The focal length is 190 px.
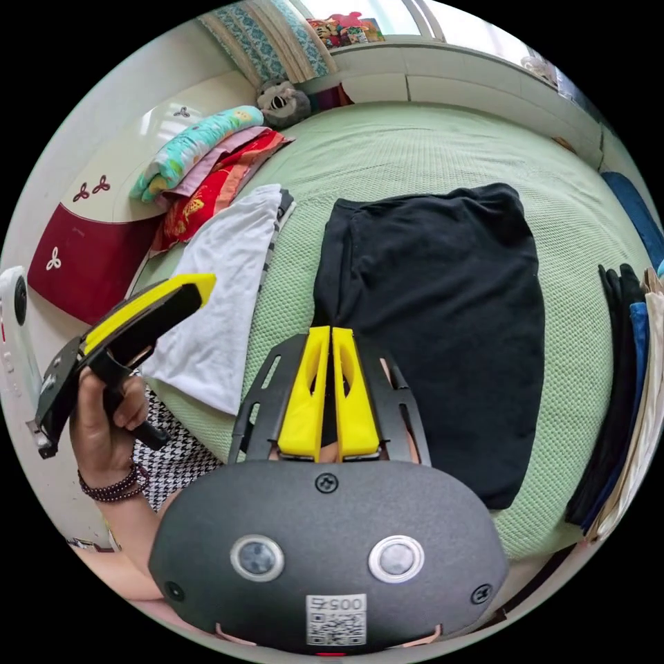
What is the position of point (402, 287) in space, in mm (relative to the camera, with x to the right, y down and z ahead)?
(83, -60, 221)

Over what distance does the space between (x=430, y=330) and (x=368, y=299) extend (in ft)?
0.268

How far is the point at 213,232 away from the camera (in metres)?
0.336

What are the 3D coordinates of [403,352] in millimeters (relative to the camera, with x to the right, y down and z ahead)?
(78, 17, 207)

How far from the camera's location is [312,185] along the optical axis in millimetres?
372

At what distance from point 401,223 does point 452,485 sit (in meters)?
0.289

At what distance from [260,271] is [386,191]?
276mm

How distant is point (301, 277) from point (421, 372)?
8.56 inches

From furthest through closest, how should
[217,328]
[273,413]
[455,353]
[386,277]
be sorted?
[217,328], [386,277], [455,353], [273,413]

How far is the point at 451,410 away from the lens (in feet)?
0.588

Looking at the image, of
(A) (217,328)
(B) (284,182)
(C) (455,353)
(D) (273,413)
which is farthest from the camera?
(B) (284,182)

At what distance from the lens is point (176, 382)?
30.3cm

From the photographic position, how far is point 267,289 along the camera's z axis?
30.5cm

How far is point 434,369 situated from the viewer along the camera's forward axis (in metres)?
0.193

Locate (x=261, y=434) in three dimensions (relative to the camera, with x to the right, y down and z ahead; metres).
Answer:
(-0.026, 0.035, 0.063)

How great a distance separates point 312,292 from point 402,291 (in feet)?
0.417

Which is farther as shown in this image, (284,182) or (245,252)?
(284,182)

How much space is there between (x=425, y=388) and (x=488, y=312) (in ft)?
0.384

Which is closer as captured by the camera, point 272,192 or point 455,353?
point 455,353

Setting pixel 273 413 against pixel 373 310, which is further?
pixel 373 310

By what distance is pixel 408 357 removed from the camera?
20.4 cm

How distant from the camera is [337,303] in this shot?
0.782ft

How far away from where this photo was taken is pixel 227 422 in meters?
0.276
